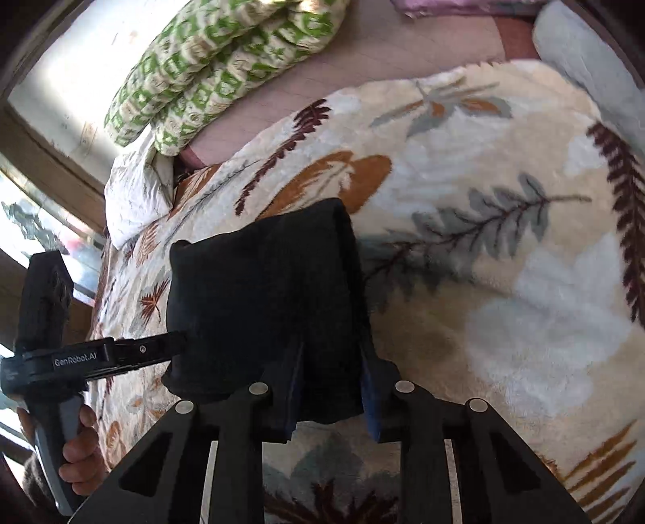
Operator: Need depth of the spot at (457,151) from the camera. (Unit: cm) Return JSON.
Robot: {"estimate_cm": 16}
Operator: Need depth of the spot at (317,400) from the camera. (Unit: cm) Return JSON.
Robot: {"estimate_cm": 11}
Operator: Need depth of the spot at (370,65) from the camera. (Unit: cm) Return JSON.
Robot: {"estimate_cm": 26}
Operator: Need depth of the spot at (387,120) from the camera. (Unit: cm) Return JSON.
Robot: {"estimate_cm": 23}
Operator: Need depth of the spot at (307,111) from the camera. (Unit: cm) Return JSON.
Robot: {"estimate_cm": 32}
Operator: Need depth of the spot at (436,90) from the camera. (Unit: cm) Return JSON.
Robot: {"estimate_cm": 22}
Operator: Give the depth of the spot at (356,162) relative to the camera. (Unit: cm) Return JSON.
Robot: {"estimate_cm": 22}
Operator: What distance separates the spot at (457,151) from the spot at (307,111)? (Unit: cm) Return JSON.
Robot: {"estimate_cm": 26}
